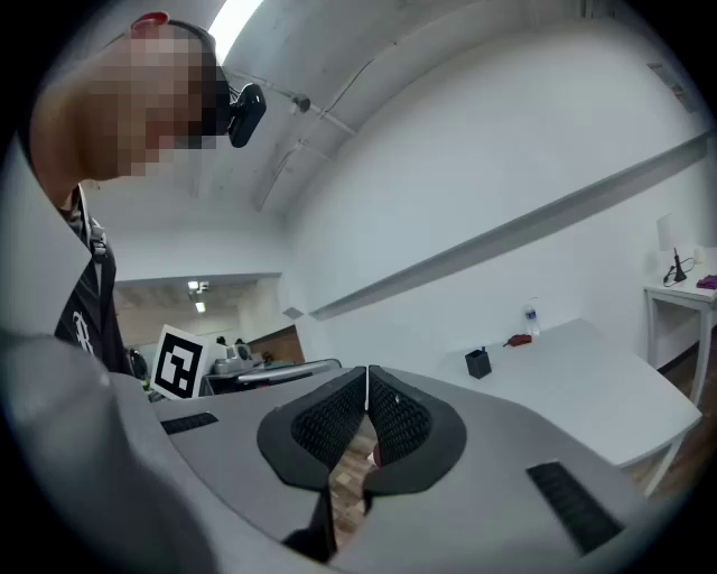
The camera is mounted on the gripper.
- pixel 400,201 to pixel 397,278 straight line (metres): 0.58
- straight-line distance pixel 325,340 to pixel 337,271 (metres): 0.89
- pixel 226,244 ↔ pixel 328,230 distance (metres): 1.16
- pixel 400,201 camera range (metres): 1.10
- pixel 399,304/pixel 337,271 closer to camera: pixel 399,304
